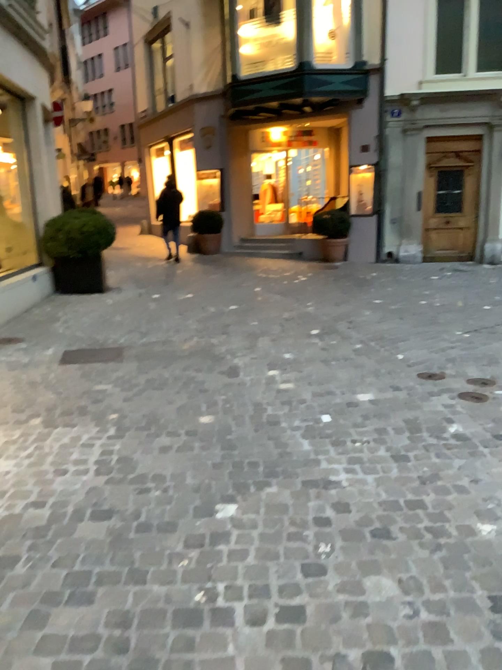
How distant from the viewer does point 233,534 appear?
7.23 feet

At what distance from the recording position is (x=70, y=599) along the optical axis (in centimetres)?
183

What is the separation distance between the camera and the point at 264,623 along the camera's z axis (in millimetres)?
1745

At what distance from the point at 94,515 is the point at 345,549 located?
40.7 inches

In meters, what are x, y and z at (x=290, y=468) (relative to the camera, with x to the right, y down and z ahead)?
(0.20, 0.69, 2.74)

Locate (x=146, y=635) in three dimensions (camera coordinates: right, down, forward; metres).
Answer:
(-0.31, 0.93, 1.68)

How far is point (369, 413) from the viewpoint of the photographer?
3.43 metres

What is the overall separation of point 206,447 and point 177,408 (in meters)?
0.60

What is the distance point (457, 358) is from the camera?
4477 millimetres

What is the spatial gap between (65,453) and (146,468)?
0.49m

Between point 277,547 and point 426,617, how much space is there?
586 mm

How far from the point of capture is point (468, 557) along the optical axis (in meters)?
2.03

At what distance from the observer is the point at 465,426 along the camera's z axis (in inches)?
126

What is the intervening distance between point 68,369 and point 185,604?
2.83 m

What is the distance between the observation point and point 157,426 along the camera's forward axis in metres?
3.23

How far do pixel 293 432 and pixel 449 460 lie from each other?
848 millimetres

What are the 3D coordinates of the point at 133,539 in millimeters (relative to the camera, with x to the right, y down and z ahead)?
(-452, 819, 2164)

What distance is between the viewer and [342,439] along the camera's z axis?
121 inches
